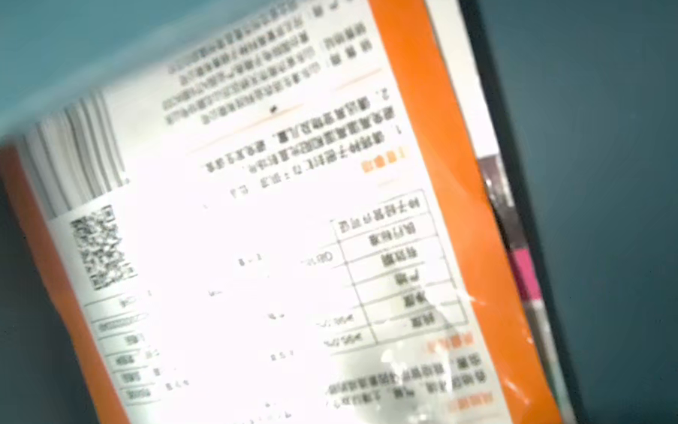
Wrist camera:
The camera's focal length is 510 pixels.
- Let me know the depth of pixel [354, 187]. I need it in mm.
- 96 millimeters
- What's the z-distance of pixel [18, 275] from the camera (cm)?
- 13.5 centimeters
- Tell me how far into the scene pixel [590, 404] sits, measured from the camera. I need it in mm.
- 87 millimeters
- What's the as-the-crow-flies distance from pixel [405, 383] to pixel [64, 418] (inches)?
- 3.6 inches
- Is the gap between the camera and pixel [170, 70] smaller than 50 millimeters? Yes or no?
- No
